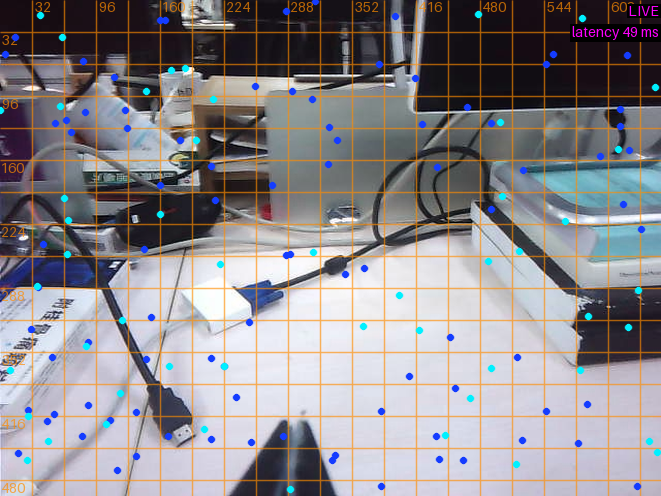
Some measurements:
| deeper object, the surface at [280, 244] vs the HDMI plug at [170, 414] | surface at [280, 244] |
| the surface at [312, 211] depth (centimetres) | 56.2 |
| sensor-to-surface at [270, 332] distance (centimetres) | 39.2 |
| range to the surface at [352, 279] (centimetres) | 46.0 |
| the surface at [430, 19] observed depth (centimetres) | 36.2 |
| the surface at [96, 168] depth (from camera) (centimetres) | 53.0 |
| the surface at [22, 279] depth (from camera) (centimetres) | 41.3 |
